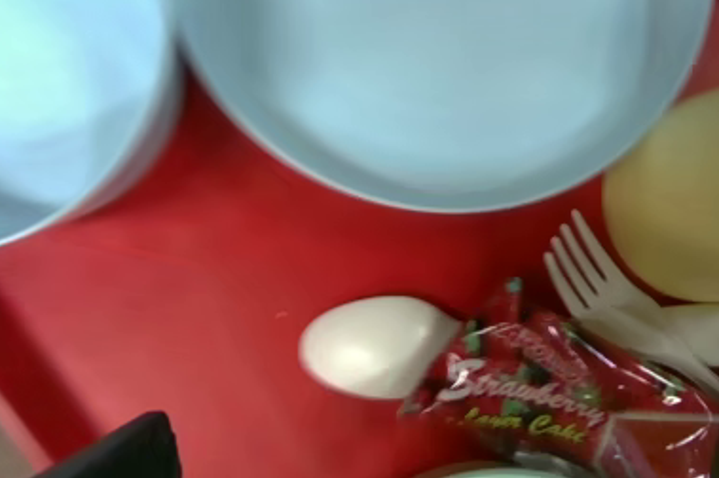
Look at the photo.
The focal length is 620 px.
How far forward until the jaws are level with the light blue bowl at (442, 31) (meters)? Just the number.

0.155

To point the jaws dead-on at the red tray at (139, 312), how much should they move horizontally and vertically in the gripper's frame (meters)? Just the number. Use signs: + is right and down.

[-0.103, 0.043]

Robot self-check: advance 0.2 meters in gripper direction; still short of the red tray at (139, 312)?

No

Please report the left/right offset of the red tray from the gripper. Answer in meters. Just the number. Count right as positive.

-0.103

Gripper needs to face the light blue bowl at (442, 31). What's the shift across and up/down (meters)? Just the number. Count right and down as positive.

[-0.002, -0.038]

